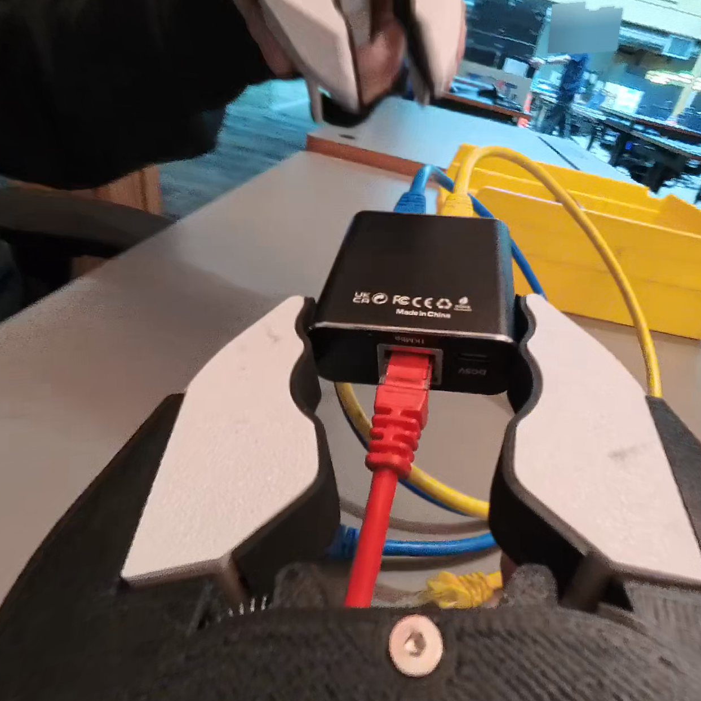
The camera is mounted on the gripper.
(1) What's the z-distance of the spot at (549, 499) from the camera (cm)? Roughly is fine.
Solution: 7
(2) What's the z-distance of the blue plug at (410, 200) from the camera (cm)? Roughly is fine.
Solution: 16
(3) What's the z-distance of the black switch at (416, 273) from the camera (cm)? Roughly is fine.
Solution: 12
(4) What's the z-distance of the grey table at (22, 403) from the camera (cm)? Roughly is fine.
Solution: 24
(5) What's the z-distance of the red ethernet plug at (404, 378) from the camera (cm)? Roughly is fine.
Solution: 11
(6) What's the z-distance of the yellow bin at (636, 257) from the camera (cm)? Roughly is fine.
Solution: 36
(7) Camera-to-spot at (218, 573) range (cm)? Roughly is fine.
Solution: 7
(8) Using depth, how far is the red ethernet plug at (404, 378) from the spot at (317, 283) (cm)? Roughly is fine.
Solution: 29
